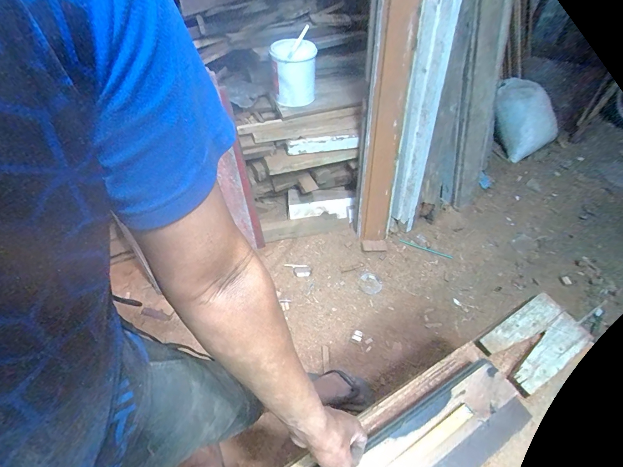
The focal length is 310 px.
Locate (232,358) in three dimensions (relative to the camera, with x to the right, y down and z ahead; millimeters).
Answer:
(-80, 127, 319)

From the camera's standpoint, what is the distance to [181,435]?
443 mm

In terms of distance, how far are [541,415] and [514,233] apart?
1.266 m

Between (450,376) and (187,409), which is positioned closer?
(187,409)

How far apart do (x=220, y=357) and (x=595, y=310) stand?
1.743m

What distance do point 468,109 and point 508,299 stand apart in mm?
876

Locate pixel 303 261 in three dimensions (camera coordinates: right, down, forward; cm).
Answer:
(-3.7, 13.2, 146.0)

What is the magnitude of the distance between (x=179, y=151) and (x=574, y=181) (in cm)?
283.0

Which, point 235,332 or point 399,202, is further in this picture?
point 399,202

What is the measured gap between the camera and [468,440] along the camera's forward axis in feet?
1.605

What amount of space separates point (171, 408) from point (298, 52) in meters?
1.277

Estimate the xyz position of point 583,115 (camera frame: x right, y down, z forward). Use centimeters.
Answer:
(175.0, -76.1, 202.7)

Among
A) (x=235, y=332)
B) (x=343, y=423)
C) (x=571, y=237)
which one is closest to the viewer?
(x=235, y=332)

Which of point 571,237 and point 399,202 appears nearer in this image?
point 399,202

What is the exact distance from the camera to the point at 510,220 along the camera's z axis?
1.682 metres

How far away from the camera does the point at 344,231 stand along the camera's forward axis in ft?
5.177

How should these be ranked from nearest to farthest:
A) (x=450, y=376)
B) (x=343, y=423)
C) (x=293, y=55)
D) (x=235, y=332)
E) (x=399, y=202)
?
(x=235, y=332) < (x=343, y=423) < (x=450, y=376) < (x=293, y=55) < (x=399, y=202)

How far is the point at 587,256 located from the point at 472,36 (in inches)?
47.47

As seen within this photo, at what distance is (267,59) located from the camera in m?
1.286

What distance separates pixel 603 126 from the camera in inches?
81.70

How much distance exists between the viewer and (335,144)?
1.344 m

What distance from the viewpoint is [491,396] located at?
20.83 inches

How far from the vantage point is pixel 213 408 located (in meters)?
0.499
